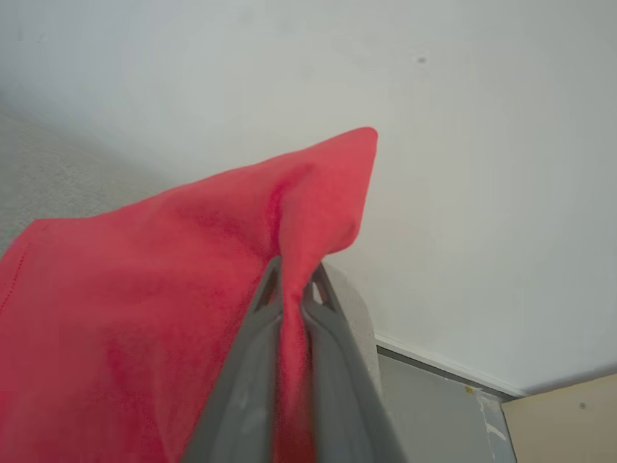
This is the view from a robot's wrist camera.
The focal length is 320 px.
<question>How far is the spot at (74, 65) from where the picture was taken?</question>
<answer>about 365 millimetres</answer>
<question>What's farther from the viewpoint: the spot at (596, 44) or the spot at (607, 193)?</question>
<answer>the spot at (607, 193)</answer>
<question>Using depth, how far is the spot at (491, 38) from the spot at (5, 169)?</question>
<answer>about 445 millimetres</answer>
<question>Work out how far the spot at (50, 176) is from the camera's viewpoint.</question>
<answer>about 251 millimetres</answer>
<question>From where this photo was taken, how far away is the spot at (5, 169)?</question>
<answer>about 234 millimetres</answer>
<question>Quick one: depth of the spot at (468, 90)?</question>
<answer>about 357 millimetres</answer>
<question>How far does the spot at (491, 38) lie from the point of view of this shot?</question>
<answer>about 323 millimetres</answer>
